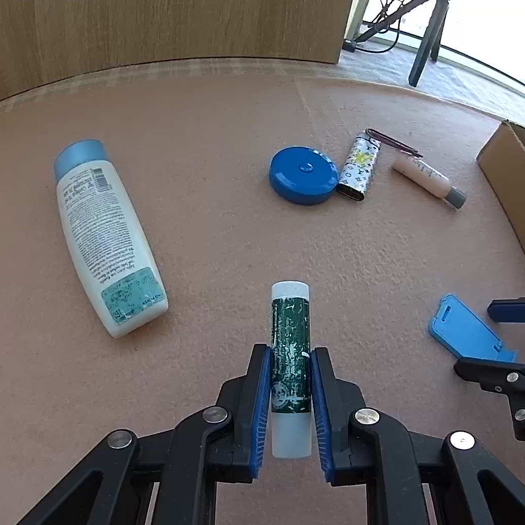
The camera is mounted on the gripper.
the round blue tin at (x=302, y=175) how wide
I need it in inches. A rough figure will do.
2 inches
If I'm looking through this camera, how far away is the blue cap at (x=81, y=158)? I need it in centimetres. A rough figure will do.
17 centimetres
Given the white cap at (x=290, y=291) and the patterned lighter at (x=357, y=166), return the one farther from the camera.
The patterned lighter
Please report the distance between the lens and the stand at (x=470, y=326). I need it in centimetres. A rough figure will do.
20 centimetres
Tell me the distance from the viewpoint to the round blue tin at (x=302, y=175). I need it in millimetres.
214 millimetres
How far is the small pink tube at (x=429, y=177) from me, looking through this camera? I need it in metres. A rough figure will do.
0.24 metres
